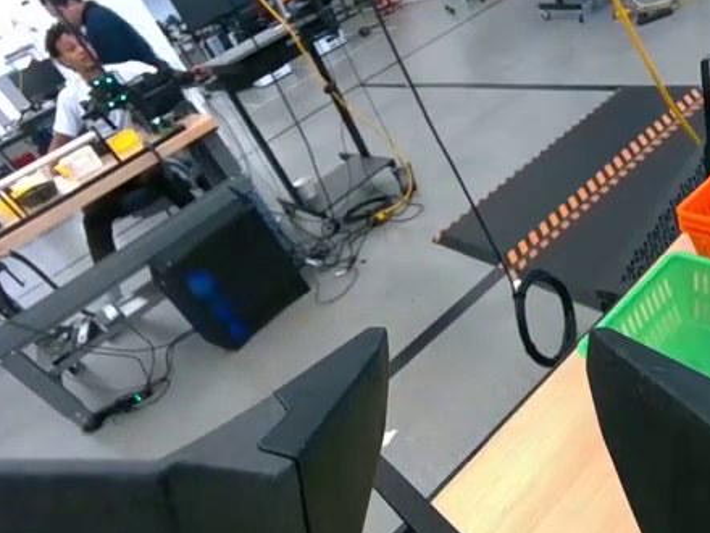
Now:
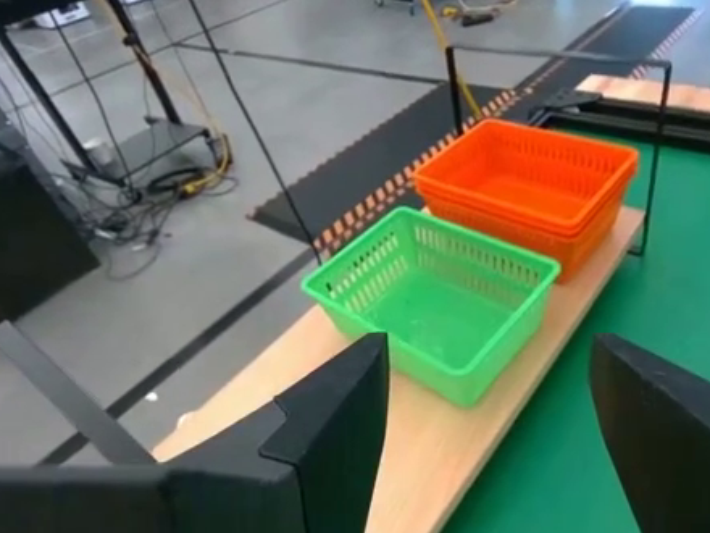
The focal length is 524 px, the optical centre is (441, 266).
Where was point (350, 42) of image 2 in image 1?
[520, 60]
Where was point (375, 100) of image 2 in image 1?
[551, 114]
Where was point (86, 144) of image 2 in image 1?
[295, 182]
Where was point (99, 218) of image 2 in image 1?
[307, 248]
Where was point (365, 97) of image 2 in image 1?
[541, 112]
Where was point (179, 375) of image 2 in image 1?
hidden
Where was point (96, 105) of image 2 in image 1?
[304, 146]
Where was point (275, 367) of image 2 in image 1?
[540, 429]
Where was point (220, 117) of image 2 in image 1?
[404, 146]
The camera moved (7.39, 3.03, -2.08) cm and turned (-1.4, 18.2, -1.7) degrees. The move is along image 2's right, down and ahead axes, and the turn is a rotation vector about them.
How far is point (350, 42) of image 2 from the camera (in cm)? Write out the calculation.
Match in image 1: (520, 60)
Lens distortion: small
With the camera's turn undone = (520, 60) rotated by (1.4, -18.2, 1.7) degrees = (358, 45)
Shift in x = 358 - 350 = 8 px, too small to triangulate
Depth ≈ 394.2 cm
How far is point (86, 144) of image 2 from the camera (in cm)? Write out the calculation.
Match in image 1: (295, 182)
Lens distortion: small
With the camera's turn undone = (295, 182) rotated by (1.4, -18.2, 1.7) degrees = (93, 147)
Shift in x = 93 - 86 = 7 px, too small to triangulate
Depth ≈ 278.0 cm
